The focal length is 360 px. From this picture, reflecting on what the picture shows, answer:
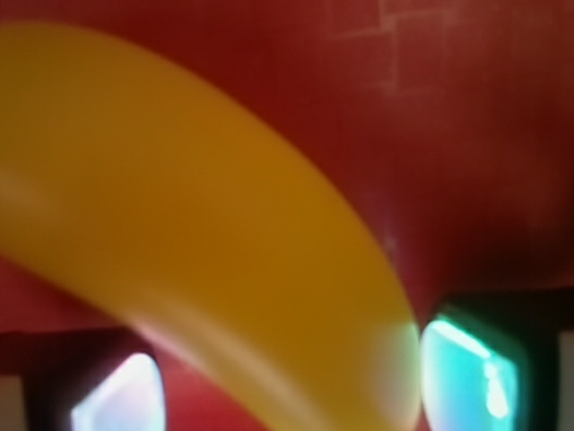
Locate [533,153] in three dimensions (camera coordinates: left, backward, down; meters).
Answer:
(-0.048, -0.068, -0.012)

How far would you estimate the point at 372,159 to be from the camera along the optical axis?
6.8 centimetres

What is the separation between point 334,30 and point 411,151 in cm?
2.6

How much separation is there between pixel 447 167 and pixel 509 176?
1.3 centimetres

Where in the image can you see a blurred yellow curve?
(205,249)

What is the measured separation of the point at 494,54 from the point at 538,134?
18mm

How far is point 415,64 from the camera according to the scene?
0.203 ft

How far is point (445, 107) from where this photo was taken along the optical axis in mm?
64

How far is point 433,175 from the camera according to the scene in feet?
0.23

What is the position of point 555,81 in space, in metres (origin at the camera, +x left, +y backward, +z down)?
(-0.050, -0.063, -0.025)

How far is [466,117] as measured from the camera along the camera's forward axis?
65 millimetres

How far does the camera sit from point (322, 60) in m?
0.06

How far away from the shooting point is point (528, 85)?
6.3 centimetres

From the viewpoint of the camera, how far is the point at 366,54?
0.06 m
